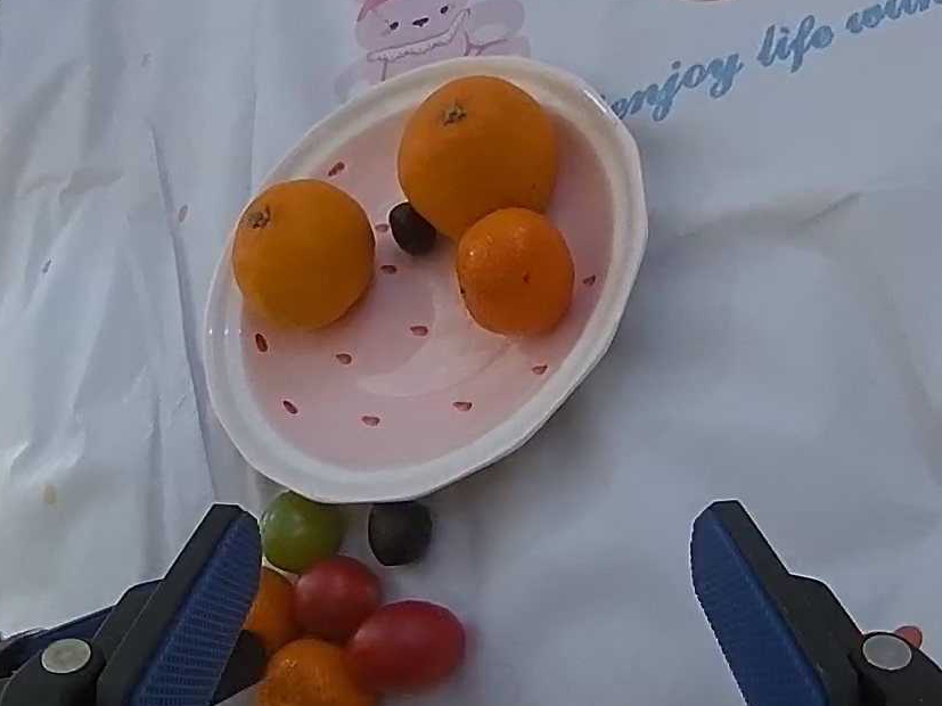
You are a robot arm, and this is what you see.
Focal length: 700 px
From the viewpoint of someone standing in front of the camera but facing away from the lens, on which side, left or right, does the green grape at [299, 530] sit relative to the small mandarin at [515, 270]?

left

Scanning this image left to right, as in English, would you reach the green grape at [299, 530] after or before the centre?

before

